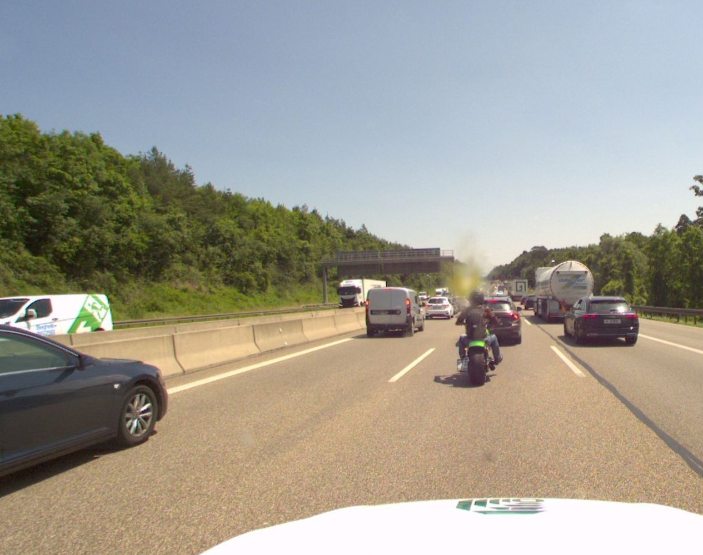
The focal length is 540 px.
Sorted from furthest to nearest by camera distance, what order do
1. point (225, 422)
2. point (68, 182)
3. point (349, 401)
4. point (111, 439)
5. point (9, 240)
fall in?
point (68, 182)
point (9, 240)
point (349, 401)
point (225, 422)
point (111, 439)

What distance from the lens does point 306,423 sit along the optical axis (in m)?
6.91

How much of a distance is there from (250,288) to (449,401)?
247ft

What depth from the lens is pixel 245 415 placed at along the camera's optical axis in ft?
24.8

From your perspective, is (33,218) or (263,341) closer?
(263,341)

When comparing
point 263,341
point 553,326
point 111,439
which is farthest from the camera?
point 553,326

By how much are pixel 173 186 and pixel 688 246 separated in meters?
58.8

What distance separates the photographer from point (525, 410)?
6756mm

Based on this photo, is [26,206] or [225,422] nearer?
[225,422]

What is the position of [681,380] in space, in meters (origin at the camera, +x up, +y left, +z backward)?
(-1.73, -5.55, -8.06)

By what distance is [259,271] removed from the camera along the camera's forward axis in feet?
258

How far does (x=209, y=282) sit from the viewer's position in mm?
74439

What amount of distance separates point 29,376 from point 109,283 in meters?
53.5

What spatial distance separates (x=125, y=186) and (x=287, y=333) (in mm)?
47734

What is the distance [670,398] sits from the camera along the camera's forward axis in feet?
22.5

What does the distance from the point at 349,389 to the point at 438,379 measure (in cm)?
159

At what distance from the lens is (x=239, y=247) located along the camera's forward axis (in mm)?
82550

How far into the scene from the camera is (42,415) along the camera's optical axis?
5313 mm

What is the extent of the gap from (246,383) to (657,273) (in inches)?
2501

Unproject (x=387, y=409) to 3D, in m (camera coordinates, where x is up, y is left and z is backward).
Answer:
(-1.77, -0.53, -7.40)

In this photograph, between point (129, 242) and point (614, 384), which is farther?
point (129, 242)

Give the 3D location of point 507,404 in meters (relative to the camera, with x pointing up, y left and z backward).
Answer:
(-1.75, -2.15, -7.13)

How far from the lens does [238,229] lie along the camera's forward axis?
280 ft
